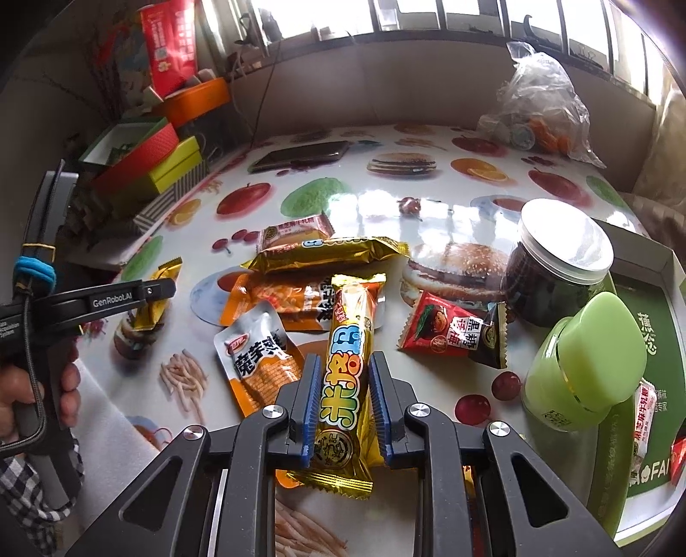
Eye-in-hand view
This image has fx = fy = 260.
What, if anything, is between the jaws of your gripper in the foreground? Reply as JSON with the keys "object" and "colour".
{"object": "snack packet", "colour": "yellow"}
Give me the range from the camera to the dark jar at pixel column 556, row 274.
106 millimetres.
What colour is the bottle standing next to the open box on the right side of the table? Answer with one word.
Green
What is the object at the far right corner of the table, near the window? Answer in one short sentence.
It is a clear plastic bag with some orange things inside.
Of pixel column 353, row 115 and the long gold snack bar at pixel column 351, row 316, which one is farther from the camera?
Pixel column 353, row 115.
